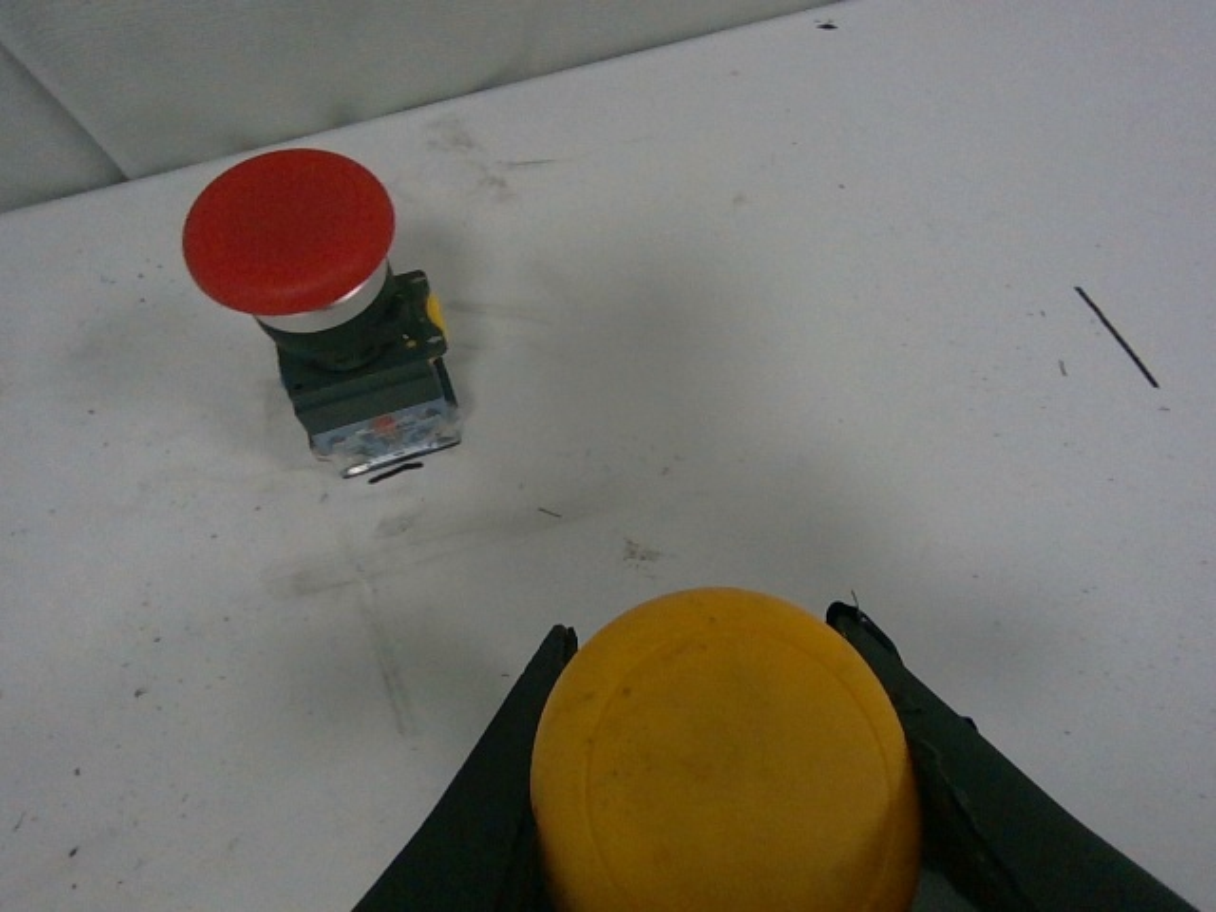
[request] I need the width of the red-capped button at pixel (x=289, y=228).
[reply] about 1.4 in
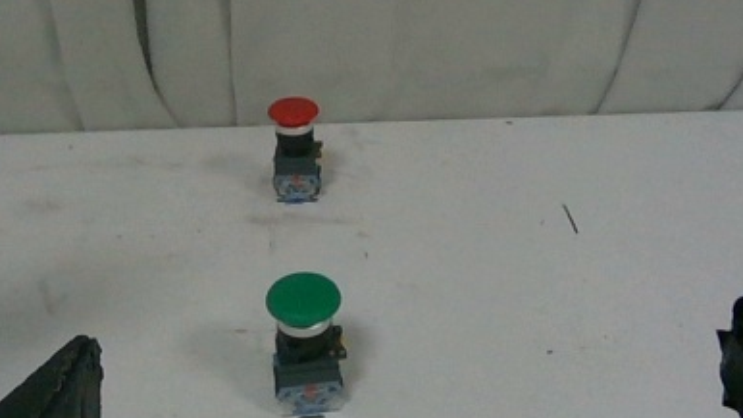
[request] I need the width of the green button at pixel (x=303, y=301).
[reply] about 1.4 in
